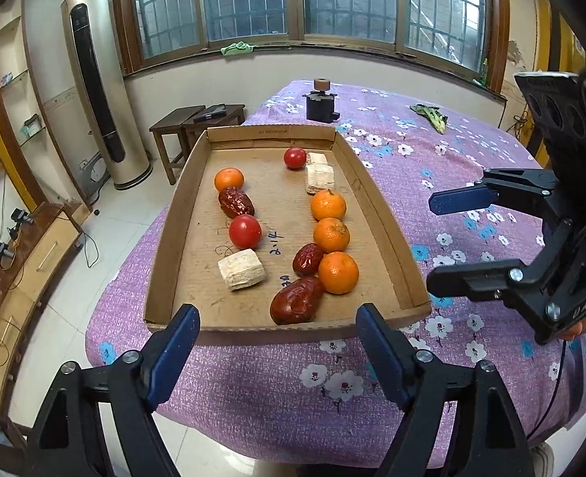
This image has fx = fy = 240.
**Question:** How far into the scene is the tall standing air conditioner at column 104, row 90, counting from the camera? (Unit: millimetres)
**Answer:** Approx. 1038 millimetres

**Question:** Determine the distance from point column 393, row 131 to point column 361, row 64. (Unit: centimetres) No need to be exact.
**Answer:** Approx. 104 centimetres

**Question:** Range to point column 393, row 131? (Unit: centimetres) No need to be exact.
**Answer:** Approx. 44 centimetres

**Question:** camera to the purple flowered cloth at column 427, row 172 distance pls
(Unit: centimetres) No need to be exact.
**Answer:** Approx. 35 centimetres

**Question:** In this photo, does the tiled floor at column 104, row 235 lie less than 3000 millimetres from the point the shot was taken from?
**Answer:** Yes

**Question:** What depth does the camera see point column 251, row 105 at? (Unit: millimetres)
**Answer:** Approx. 1420 millimetres

